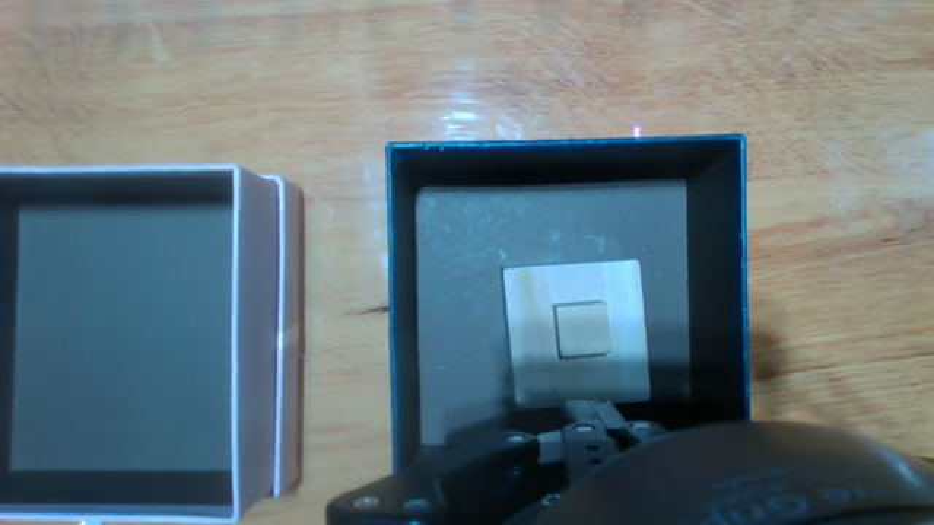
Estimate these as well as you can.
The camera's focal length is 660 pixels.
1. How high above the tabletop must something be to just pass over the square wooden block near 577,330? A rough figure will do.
It reaches 7cm.
